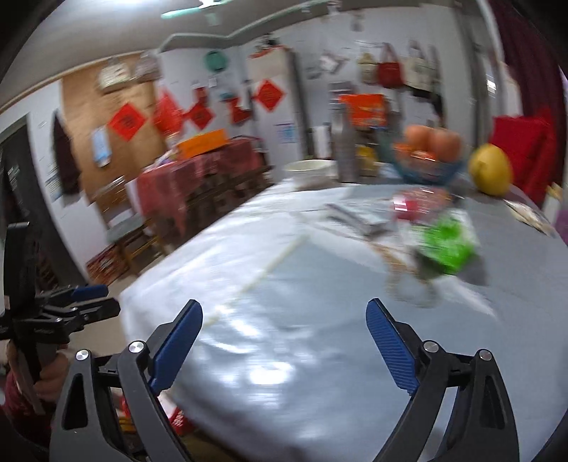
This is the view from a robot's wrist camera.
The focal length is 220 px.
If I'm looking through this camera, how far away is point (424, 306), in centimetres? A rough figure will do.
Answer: The depth is 19 cm.
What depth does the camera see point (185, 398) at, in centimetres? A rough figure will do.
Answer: It's 15 cm away.
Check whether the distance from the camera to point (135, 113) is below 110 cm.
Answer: no
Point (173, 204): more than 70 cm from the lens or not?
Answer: yes
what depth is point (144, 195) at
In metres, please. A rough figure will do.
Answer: Point (144, 195) sits about 1.64 m away.
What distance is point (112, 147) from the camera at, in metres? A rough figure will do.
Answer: About 1.48 m.
